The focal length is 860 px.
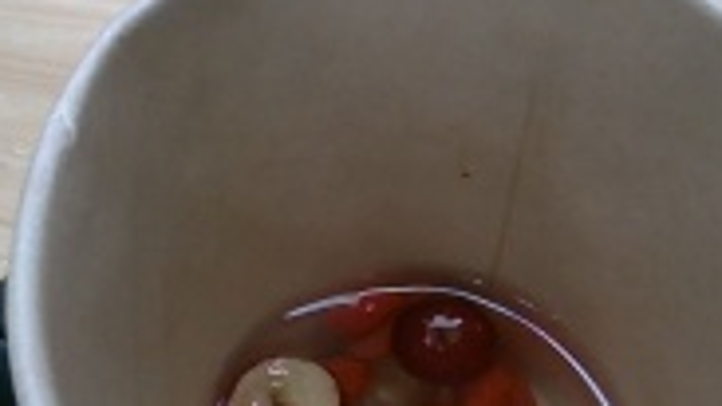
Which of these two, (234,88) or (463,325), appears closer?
(234,88)

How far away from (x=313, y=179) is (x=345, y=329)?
3.4 centimetres

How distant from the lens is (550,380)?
0.455 feet

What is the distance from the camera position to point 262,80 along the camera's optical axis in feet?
0.332

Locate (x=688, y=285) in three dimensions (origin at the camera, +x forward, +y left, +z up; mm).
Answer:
(97, -37, -9)

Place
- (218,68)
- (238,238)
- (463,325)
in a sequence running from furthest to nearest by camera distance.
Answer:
(463,325), (238,238), (218,68)

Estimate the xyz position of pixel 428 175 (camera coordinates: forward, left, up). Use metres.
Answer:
(0.129, -0.010, 0.004)

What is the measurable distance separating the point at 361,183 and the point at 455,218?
1.8cm

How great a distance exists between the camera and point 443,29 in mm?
104

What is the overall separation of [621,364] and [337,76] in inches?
2.25

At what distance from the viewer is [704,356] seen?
0.315ft

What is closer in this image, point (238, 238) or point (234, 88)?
point (234, 88)

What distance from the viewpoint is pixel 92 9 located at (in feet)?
0.804

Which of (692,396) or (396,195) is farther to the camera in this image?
(396,195)

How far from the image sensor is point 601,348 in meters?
0.127

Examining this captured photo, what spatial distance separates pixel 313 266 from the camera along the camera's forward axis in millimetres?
141

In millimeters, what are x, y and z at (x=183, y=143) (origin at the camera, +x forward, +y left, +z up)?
(95, 20, 7)

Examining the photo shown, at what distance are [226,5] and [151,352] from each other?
40 mm

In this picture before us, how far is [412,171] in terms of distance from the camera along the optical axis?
12.8 cm

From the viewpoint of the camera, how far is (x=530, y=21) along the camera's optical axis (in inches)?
3.88

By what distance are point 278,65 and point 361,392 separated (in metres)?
0.059

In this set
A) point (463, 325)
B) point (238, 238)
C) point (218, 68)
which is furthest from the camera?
point (463, 325)

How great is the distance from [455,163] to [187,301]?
0.143ft
